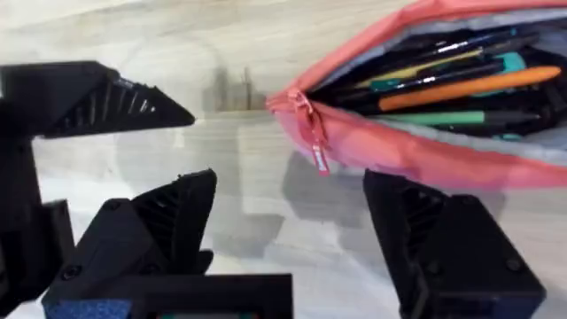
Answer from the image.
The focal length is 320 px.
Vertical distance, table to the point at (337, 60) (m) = 0.082
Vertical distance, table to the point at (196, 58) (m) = 0.000
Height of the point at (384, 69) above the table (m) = 0.036
